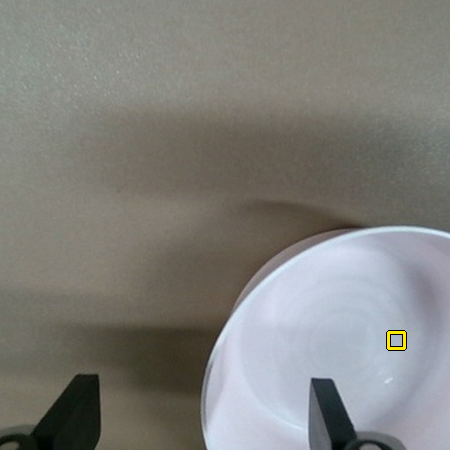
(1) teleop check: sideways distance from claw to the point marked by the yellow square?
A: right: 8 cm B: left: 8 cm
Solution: A
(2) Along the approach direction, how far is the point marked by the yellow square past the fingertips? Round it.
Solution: 4 cm
